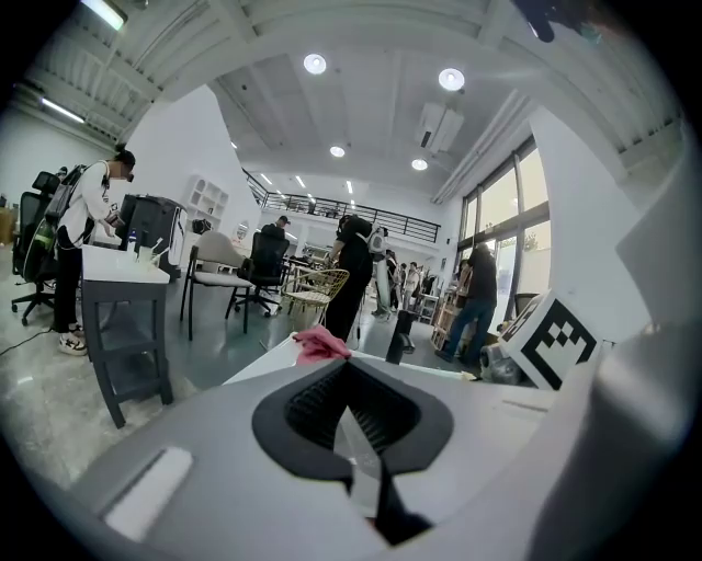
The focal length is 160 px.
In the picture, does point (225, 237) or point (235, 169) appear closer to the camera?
point (225, 237)

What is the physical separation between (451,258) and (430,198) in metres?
2.674

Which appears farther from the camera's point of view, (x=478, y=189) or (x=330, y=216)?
(x=330, y=216)

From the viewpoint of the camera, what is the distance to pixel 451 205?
5.166 metres

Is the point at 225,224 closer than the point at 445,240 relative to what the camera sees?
Yes

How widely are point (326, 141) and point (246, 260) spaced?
6474 mm

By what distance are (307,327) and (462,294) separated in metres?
2.033

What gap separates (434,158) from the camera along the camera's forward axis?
14.691 ft

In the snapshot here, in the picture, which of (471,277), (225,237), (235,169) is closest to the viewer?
(225,237)

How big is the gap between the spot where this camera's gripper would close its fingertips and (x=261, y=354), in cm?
120.9

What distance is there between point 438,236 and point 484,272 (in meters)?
4.714

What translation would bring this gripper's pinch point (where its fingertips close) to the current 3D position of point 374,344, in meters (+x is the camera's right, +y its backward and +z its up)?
(0.351, -1.802, -0.787)

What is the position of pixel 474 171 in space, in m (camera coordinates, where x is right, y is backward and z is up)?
(3.686, -3.530, 2.990)

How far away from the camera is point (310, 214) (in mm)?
6319

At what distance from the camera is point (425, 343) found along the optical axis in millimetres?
2345

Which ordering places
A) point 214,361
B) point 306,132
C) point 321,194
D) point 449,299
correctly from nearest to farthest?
point 214,361, point 449,299, point 306,132, point 321,194

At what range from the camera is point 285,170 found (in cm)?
616.5

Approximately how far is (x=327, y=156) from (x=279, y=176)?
241.9 centimetres

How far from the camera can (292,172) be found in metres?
6.154

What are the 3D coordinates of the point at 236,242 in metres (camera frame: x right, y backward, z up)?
(-2.894, -3.906, 0.888)

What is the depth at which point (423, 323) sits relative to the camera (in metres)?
3.995

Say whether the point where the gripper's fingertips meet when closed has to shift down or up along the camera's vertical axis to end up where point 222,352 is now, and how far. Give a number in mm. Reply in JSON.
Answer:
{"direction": "down", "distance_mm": 446}

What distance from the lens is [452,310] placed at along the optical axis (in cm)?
200.7

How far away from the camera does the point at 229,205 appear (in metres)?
3.355

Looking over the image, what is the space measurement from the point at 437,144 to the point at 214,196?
5948 millimetres

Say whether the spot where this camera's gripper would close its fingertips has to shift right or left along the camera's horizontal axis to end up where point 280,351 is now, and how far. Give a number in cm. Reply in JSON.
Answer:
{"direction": "left", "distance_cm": 16.8}

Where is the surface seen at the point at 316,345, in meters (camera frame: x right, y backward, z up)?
(-0.074, -0.405, -0.181)
